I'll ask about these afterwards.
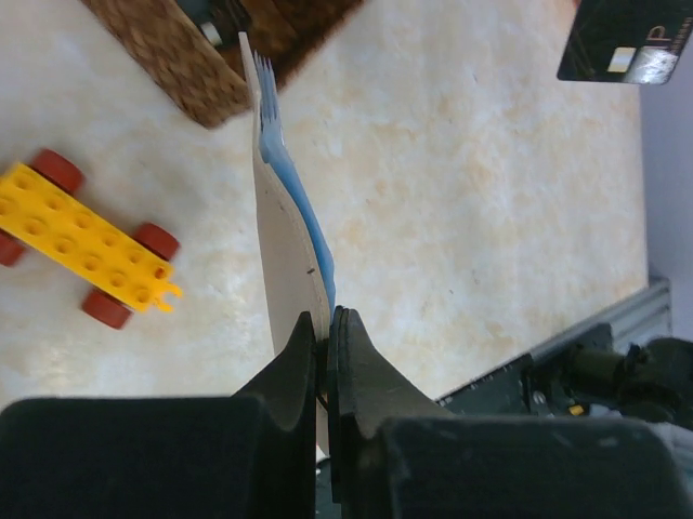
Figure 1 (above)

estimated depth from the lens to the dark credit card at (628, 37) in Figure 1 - 21.4 centimeters
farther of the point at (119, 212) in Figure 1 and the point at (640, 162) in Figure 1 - The point at (640, 162) in Figure 1
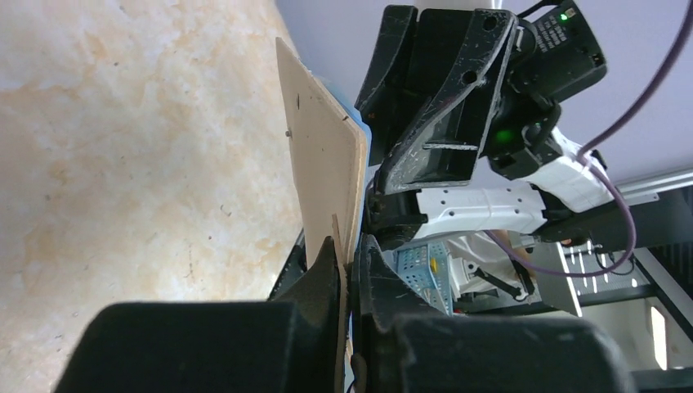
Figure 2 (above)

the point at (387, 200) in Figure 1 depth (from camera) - 40.6 centimeters
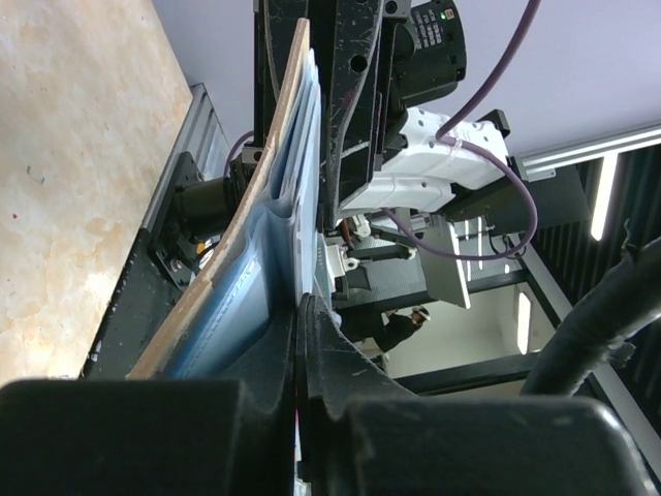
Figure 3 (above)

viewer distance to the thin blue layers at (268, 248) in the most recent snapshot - 11.6 centimeters
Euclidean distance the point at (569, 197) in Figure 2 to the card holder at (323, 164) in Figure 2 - 42.2 centimeters
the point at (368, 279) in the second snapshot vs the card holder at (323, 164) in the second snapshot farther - The card holder at (323, 164) in the second snapshot
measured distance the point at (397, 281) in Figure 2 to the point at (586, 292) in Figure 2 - 551.9 centimeters
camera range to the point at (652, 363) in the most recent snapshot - 351.9 centimeters
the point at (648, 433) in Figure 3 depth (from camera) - 356.1 centimeters
